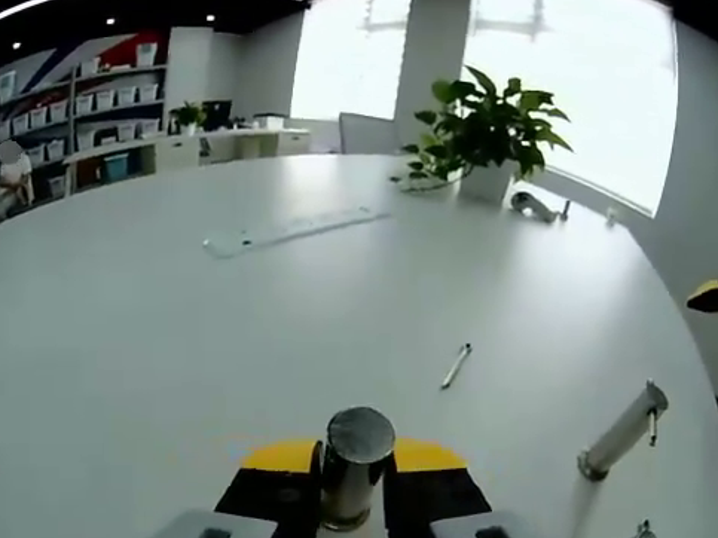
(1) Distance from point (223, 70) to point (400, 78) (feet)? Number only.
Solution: 11.7
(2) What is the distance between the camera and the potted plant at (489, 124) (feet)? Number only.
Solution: 2.3
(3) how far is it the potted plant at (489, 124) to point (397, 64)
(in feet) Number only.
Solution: 8.7
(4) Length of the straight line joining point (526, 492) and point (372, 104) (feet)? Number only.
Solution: 11.5
